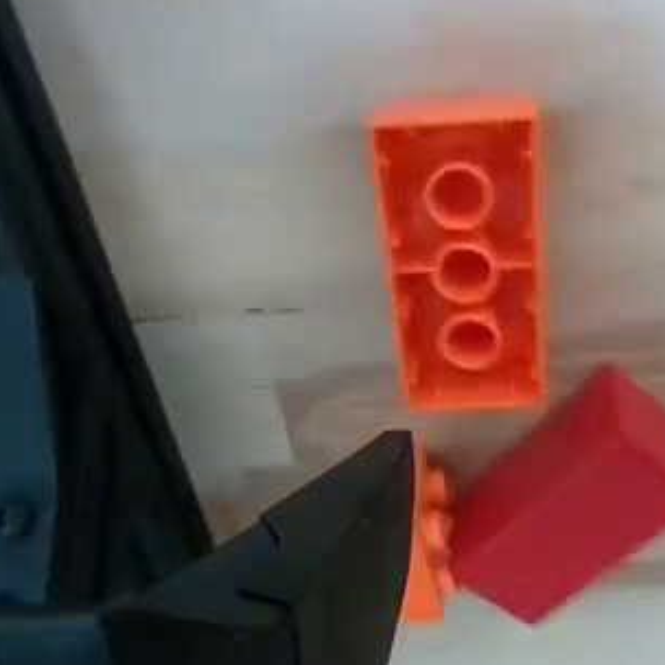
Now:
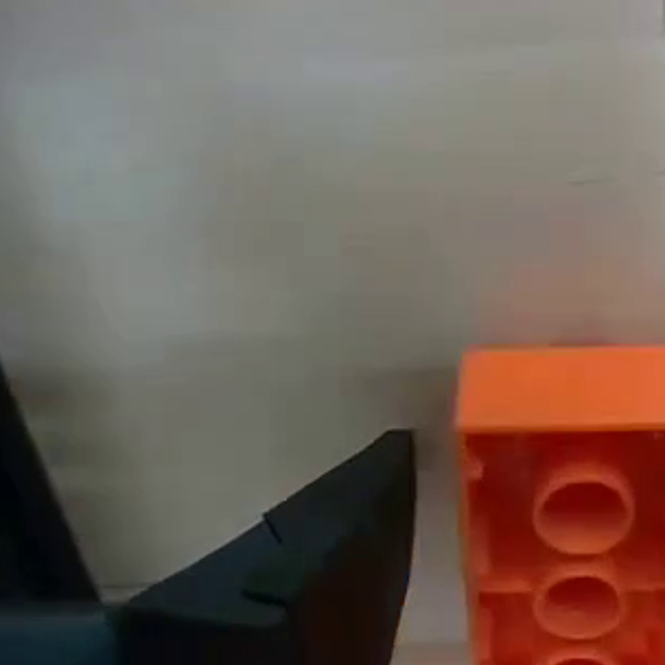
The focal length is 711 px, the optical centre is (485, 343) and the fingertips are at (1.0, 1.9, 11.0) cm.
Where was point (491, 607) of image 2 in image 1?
[406, 288]
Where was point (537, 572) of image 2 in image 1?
[433, 253]
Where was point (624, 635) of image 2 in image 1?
[500, 305]
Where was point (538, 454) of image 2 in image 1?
[424, 147]
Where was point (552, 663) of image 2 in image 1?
[450, 326]
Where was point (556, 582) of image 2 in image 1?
[446, 255]
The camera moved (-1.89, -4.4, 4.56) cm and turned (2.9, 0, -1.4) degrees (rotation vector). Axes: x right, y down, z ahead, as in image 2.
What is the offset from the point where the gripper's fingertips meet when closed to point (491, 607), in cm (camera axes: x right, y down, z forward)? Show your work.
Match in image 1: (406, 288)
Lens distortion: small
Without the rotation = (406, 288) rotated by (-2.9, 0, 1.4) degrees = (407, 322)
Disparity in y = 322 - 607 = -285 px
Pixels from centre = 322 - 343 = -21 px
Depth = (focal length · move down - pixels from centre · move ahead) / disparity = (711 · (-4.4) - (-21) · 4.56) / (-285) = (-3128.4 - (-95.76)) / (-285) = -3032.64 / (-285) = 10.6 cm
Right of the camera = (x - centre x) · depth / focal length = (491 - 485) · 10.6 / 711 = 0.1 cm
Down from the camera = (y - centre y) · depth / focal length = (607 - 343) · 10.6 / 711 = 3.9 cm
Offset = (right, down, depth) - fingertips = (0.1, 3.9, 10.6) - (1.0, 1.9, 11.0) = (-0.9, 2.0, -0.4) cm
Between the fingers? maybe
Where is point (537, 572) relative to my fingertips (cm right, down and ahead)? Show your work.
Match in image 1: (433, 253)
Lens distortion: small
Without the rotation = (433, 253) rotated by (-2.9, 0, 1.4) degrees = (435, 288)
Disparity in y = 288 - 572 = -284 px
Pixels from centre = 288 - 343 = -55 px
Depth = (focal length · move down - pixels from centre · move ahead) / disparity = (711 · (-4.4) - (-55) · 4.56) / (-284) = (-3128.4 - (-250.8)) / (-284) = -2877.6 / (-284) = 10.1 cm
Right of the camera = (x - centre x) · depth / focal length = (537 - 485) · 10.1 / 711 = 0.7 cm
Down from the camera = (y - centre y) · depth / focal length = (572 - 343) · 10.1 / 711 = 3.3 cm
Offset = (right, down, depth) - fingertips = (0.7, 3.3, 10.1) - (1.0, 1.9, 11.0) = (-0.3, 1.4, -0.9) cm
Between the fingers? yes
